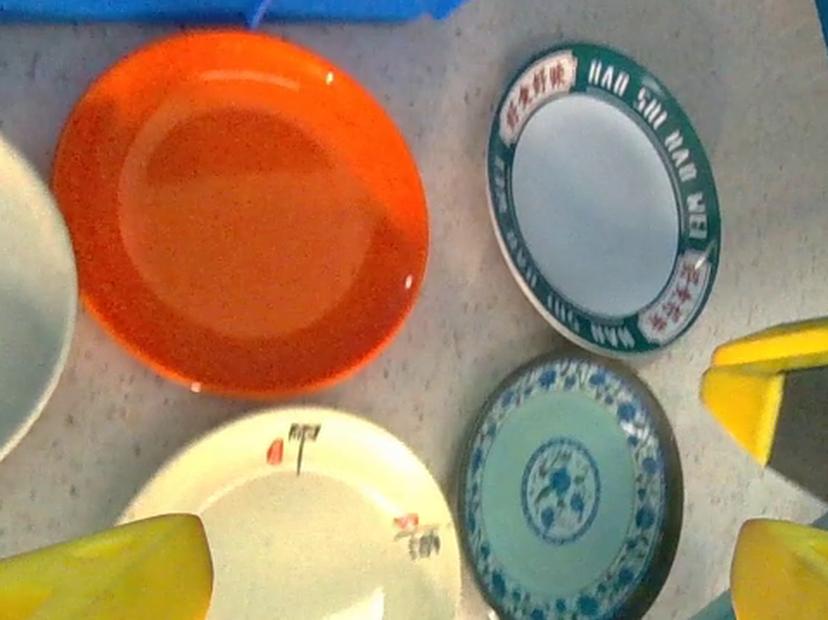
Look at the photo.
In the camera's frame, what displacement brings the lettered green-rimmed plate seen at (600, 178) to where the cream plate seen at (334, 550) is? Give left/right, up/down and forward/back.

left by 5.4 in / down by 7.1 in / back by 4.3 in

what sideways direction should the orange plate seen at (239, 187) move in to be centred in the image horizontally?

right

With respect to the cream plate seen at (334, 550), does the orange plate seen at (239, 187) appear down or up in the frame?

up

